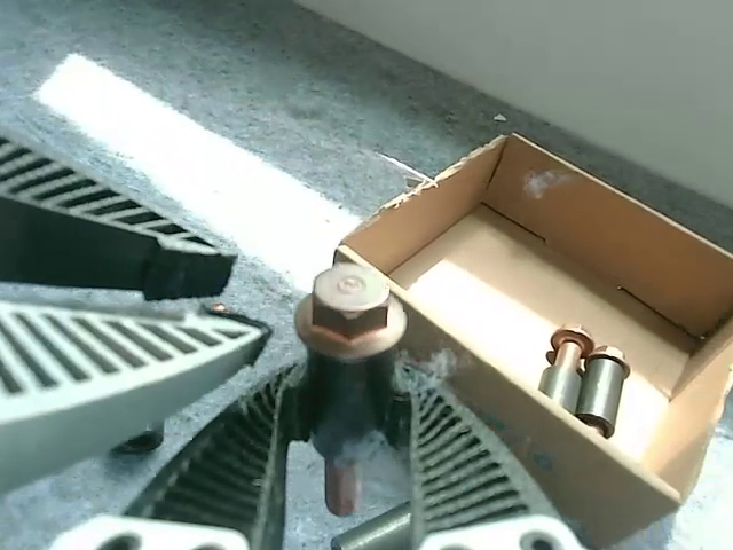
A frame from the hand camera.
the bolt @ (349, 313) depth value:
3.5 in.
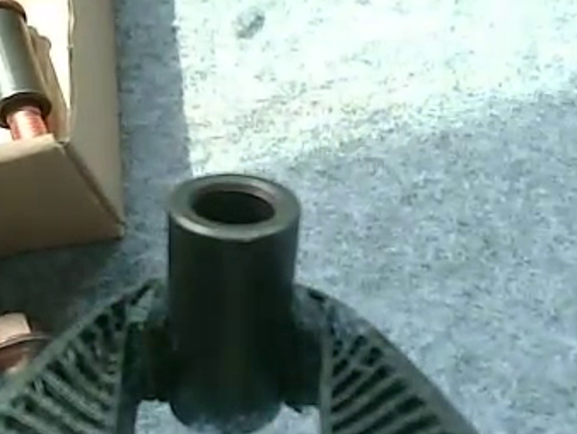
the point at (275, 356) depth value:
4.3 in.
